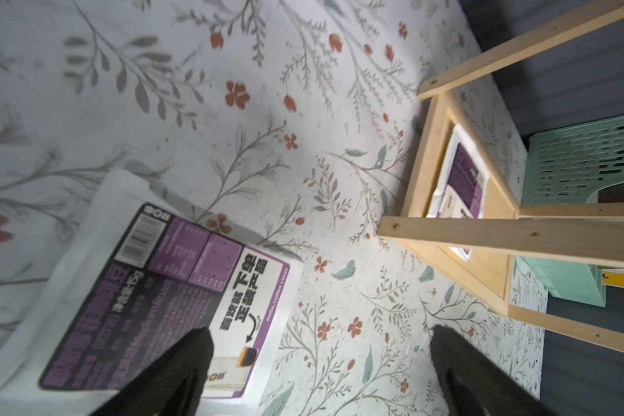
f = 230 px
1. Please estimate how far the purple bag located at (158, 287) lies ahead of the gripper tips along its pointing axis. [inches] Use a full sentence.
The approach depth from the fingertips to the purple bag located at (158, 287) is about 0.9 in.
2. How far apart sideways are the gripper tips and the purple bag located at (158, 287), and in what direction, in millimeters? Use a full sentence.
In the left-right direction, the purple bag located at (158, 287) is displaced from the claw by 77 mm left.
